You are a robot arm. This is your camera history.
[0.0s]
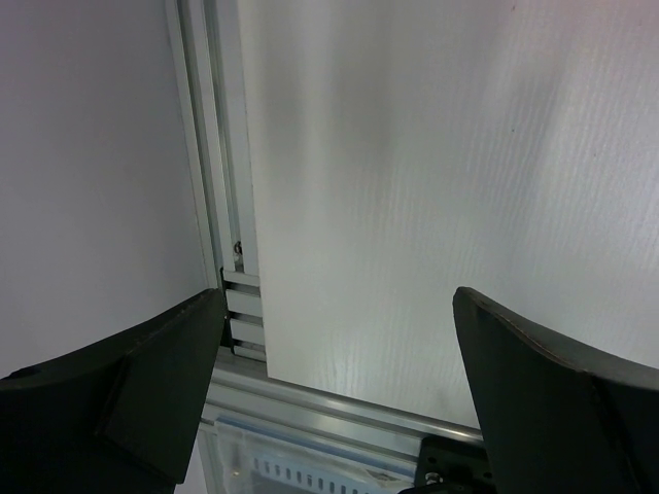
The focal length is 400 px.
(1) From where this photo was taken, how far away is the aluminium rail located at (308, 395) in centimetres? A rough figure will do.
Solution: Somewhere near 32 cm.
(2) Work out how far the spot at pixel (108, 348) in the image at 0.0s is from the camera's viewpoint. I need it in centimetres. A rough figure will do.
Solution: The camera is 9 cm from the spot at pixel (108, 348) in the image at 0.0s.
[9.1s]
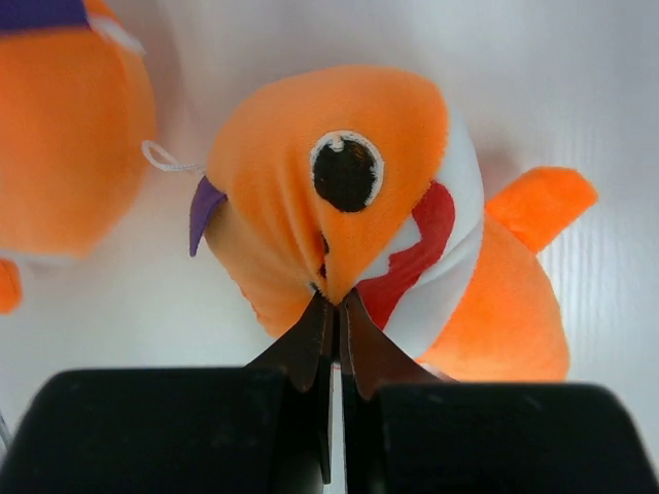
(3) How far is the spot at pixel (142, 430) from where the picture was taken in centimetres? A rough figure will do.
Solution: Maybe 3 cm.
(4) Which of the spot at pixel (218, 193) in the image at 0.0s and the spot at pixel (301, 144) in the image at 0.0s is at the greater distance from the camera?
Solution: Looks like the spot at pixel (218, 193) in the image at 0.0s.
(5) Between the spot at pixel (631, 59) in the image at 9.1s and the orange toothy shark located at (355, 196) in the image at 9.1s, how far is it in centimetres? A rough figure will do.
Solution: 16 cm
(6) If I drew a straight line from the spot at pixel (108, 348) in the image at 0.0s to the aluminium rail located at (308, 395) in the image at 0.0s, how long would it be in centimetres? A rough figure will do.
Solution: Looks like 25 cm.
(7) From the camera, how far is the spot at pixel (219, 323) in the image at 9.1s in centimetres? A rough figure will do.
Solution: That's 23 cm.
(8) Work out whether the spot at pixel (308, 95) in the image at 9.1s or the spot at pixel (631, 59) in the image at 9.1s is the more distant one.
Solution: Farther: the spot at pixel (631, 59) in the image at 9.1s
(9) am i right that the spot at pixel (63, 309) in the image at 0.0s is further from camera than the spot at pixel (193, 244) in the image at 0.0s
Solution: No.
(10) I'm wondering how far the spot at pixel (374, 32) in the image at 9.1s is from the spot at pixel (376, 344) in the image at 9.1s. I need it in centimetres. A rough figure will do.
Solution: About 15 cm, straight-line.
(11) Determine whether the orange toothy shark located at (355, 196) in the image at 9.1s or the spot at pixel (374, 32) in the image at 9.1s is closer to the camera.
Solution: The closer one is the orange toothy shark located at (355, 196) in the image at 9.1s.
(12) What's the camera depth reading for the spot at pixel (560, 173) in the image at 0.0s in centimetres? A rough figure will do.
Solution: 20 cm from the camera.
